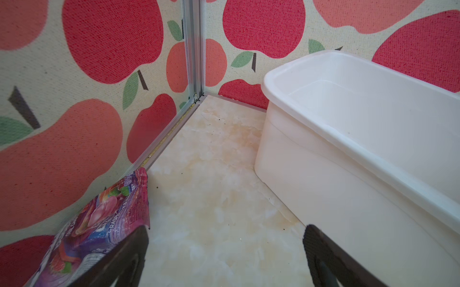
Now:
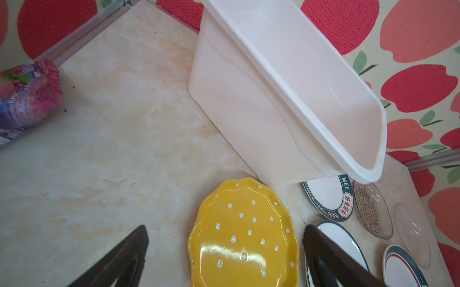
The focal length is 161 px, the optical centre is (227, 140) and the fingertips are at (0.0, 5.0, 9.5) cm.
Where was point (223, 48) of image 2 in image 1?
[298, 135]
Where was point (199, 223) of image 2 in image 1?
out of view
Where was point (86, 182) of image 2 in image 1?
out of view
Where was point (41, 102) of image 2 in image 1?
[132, 222]
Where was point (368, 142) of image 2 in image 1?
out of view
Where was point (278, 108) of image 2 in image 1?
[405, 210]
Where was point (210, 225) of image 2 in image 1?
out of view
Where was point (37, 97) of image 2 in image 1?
[130, 217]
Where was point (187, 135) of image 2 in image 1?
[261, 229]
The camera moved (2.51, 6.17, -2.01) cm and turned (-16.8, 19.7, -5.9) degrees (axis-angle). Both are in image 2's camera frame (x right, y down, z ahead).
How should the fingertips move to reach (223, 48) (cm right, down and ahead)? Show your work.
Same point in image 1: (298, 135)
Lens distortion: small, but non-square pixels can throw off triangulation
Depth: about 22.6 cm
Right of the camera: about -0.4 cm
Down from the camera: about -12.1 cm
Offset = (right, down, depth) - fingertips = (-0.4, -12.1, 22.6) - (0.0, 5.0, 9.5) = (-0.4, -17.1, 13.1) cm
Would the fingertips close on that exact spot? no
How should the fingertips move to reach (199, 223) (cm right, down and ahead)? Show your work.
Same point in image 1: out of view, so can't triangulate
Depth: about 24.0 cm
Right of the camera: about -4.1 cm
Down from the camera: about 11.7 cm
Offset = (right, down, depth) - fingertips = (-4.1, 11.7, 24.0) - (0.0, 5.0, 9.5) = (-4.1, 6.7, 14.5) cm
Would the fingertips close on that exact spot? no
